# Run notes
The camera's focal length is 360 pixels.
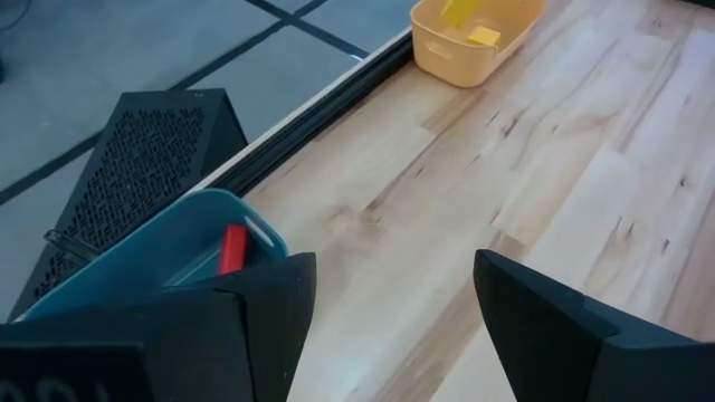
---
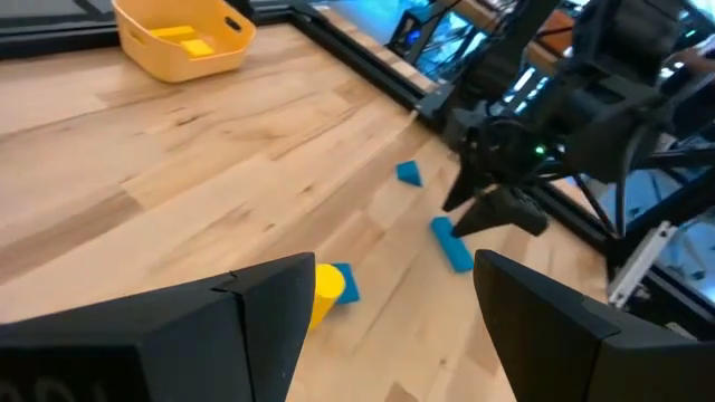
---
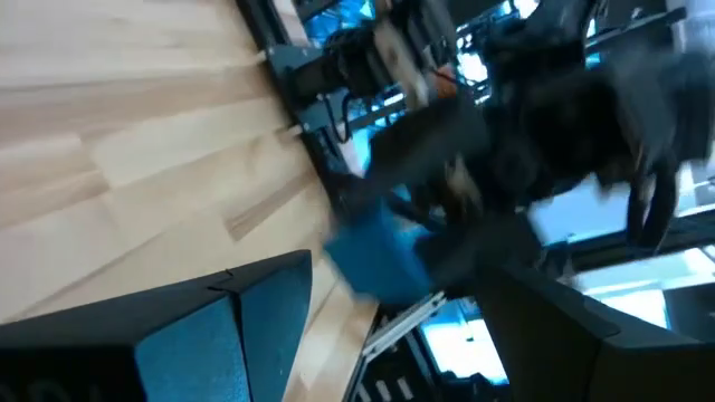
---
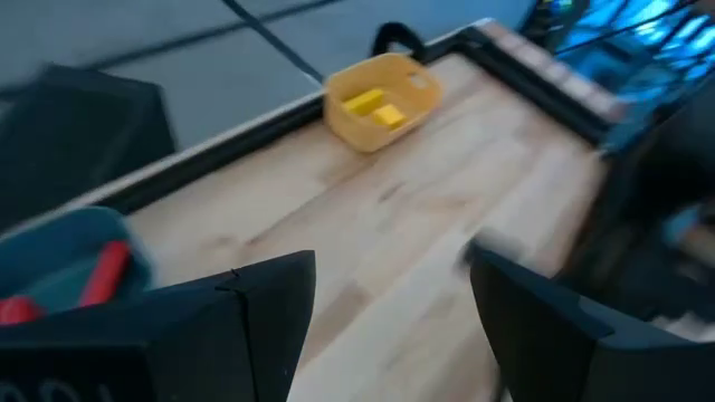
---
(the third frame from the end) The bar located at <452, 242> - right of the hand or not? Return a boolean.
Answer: True
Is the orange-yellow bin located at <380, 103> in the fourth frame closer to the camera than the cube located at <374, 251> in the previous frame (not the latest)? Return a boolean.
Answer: False
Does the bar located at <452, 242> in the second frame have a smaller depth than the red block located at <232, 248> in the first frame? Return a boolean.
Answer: False
